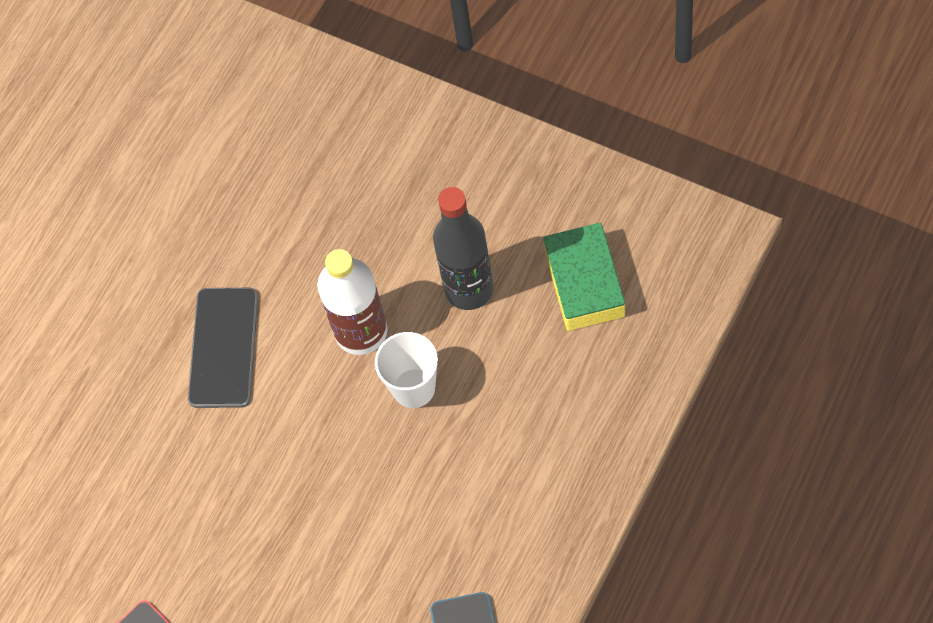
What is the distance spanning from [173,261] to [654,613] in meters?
1.02

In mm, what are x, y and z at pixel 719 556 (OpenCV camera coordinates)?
(390, 377, 3072)

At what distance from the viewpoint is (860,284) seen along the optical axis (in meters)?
3.24

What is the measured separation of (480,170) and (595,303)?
251mm

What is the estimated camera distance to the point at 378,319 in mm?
2338

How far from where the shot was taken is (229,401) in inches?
93.15

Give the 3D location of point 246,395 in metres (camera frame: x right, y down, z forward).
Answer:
(-0.262, 0.100, 2.367)

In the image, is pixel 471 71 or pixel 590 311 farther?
pixel 471 71

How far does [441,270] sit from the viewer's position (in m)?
2.33

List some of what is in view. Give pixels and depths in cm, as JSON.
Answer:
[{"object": "bottle", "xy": [352, 303], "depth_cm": 226.3}, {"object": "phone", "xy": [223, 348], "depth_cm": 239.6}]

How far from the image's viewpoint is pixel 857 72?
3.40 metres

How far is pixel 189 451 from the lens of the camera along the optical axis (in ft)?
7.72

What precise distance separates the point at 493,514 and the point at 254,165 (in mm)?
556

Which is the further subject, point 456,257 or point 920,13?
point 920,13

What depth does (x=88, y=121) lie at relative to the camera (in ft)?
8.38

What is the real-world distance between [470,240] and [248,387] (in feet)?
1.09

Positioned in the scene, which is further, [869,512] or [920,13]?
[920,13]

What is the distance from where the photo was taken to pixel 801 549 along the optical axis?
120.68 inches
